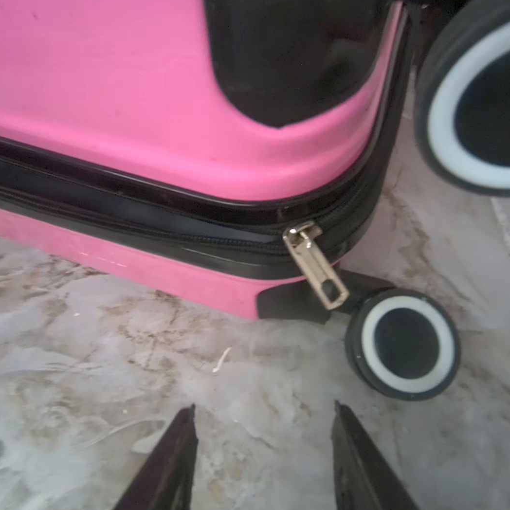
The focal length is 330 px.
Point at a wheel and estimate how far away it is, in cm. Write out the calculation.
Position in the image: (402, 340)
Opposite edges: (380, 392), (427, 297)
Span in the image = √((427 − 380)² + (392 − 297)²) = 106 px
True span ≈ 5.5 cm
Distance = focal length × true span ÷ span in the image = 330 × 5.5 ÷ 106 = 17.1 cm
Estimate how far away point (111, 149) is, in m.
0.124
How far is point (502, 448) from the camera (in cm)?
19.0
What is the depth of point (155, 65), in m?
0.094
